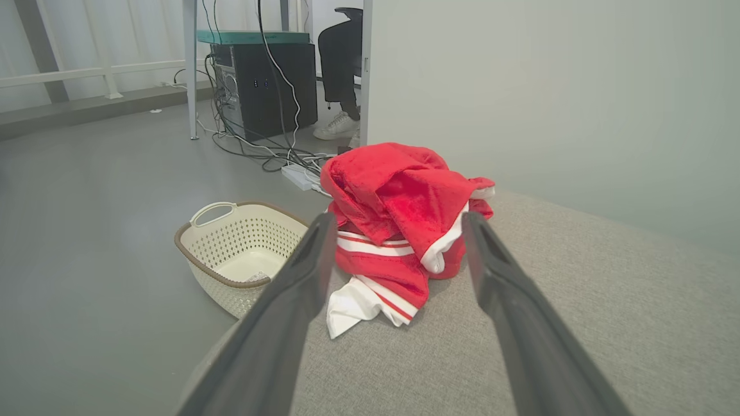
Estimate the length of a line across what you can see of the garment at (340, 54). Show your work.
Actual size ≈ 38.8 cm
Opposite edges: (340, 23), (340, 103)
Apparent size = 103 - 23 = 80 px
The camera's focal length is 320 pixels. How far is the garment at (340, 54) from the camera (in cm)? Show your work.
Depth = focal length × actual size / apparent size = 320 × 38.8 / 80 = 155.2 cm
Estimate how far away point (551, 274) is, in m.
0.333
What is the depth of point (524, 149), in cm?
76.6
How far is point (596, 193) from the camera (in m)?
0.729
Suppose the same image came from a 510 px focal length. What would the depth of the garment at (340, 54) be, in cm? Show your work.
Depth = focal length × actual size / apparent size = 510 × 38.8 / 80 = 247.3 cm
